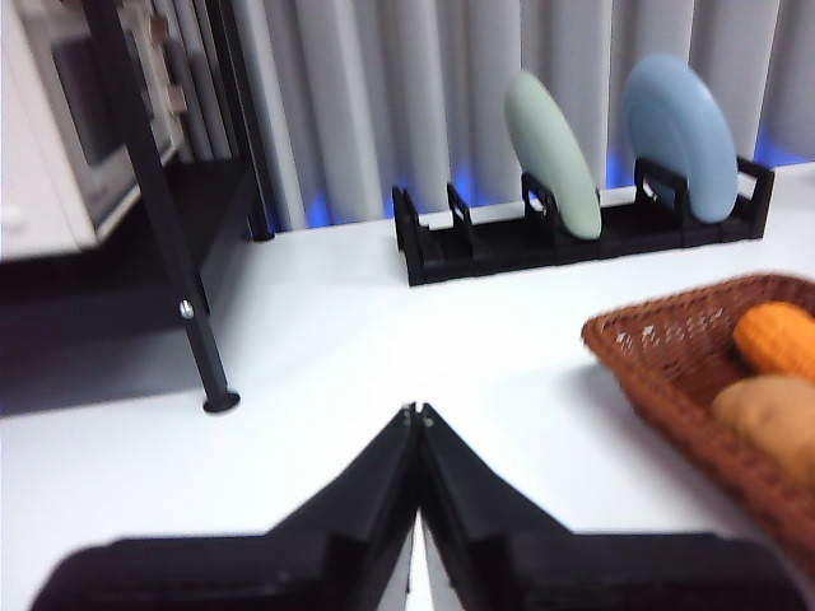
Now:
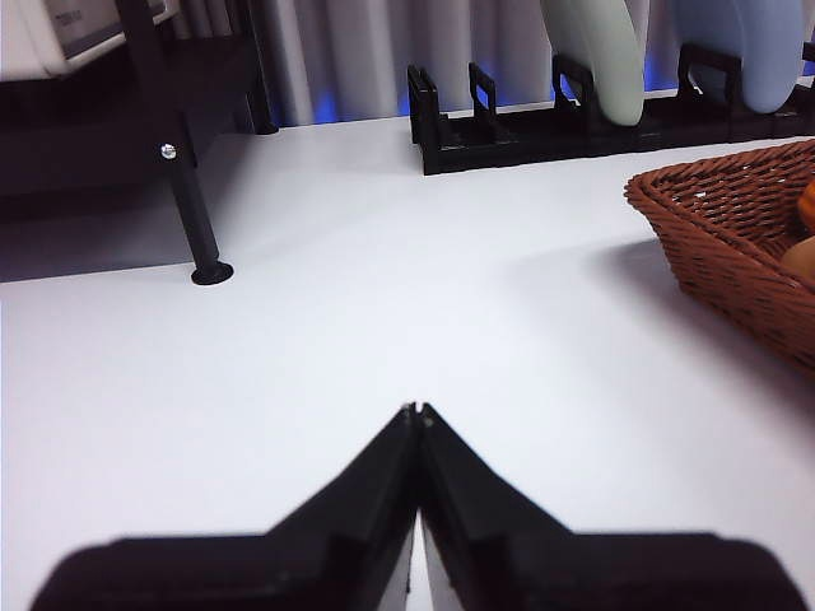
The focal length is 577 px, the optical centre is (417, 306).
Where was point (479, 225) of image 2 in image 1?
[459, 343]
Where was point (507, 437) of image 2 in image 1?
hidden
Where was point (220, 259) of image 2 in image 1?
[228, 388]
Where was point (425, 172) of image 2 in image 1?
[411, 283]
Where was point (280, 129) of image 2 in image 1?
[276, 235]
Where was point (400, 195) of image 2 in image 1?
[388, 309]
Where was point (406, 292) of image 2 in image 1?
hidden
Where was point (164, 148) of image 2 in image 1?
[183, 307]
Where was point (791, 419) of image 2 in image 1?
hidden
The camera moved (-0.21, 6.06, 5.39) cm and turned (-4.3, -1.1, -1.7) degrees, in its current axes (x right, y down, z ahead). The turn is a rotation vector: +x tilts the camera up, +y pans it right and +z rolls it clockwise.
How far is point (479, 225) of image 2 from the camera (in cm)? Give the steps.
Same point in image 1: (459, 343)
Lens distortion: small
Without the rotation = (459, 343) rotated by (4.3, 1.1, 1.7) degrees = (470, 301)
Disparity in y = 301 − 225 = 76 px
Pixels from centre = 301 − 306 = -5 px
Depth = (focal length × move down − pixels from centre × move ahead) / disparity = (577 × 6.06 − (-5) × 5.39) / 76 = (3496.62 − (-26.95)) / 76 = 3523.57 / 76 = 46.4 cm
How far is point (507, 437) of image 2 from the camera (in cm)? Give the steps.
Same point in image 1: hidden, so can't triangulate
Estimated depth ≈ 27.0 cm
